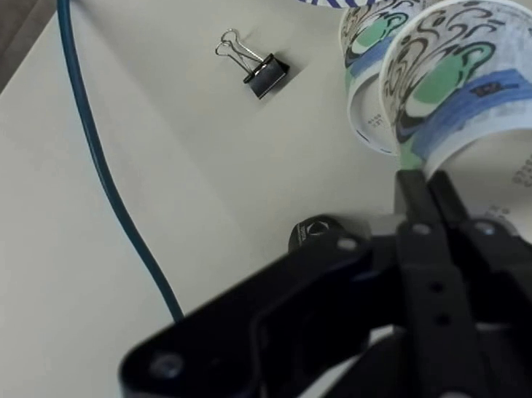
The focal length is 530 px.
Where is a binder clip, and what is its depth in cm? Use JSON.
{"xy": [269, 69], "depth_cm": 41.5}
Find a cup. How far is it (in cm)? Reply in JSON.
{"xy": [486, 116], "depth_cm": 16.6}
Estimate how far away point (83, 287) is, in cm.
60.5
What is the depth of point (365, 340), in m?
0.123
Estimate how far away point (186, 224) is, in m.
0.534
